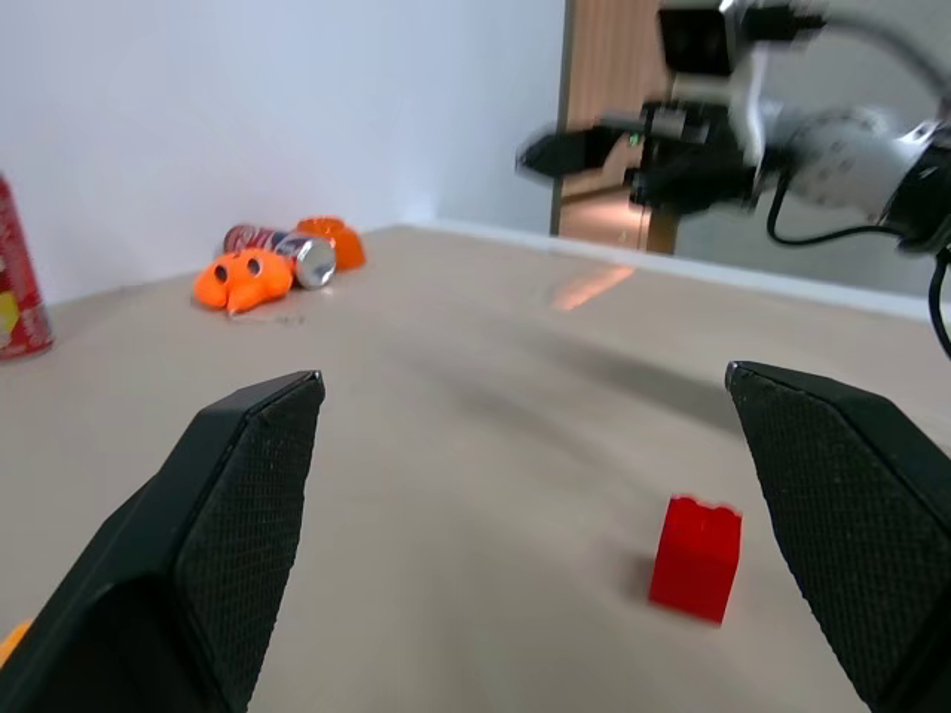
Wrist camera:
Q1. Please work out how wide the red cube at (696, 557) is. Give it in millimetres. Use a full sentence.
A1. Width-wise, the red cube at (696, 557) comes in at 30 millimetres.

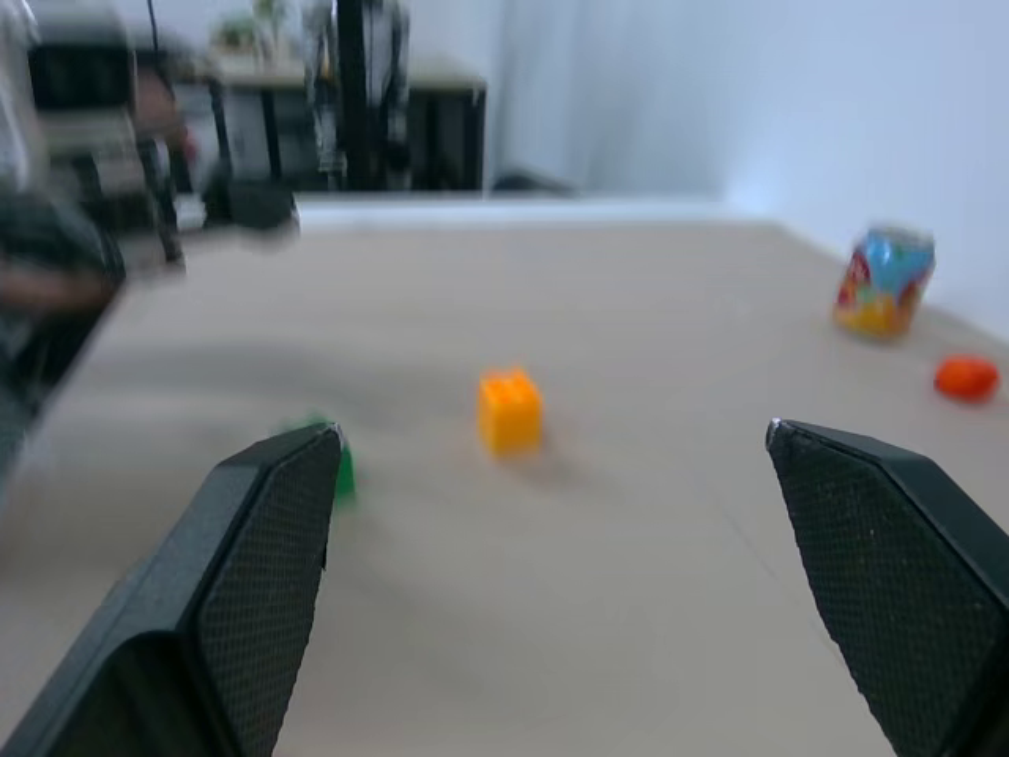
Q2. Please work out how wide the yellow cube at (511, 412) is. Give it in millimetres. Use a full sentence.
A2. Width-wise, the yellow cube at (511, 412) comes in at 38 millimetres.

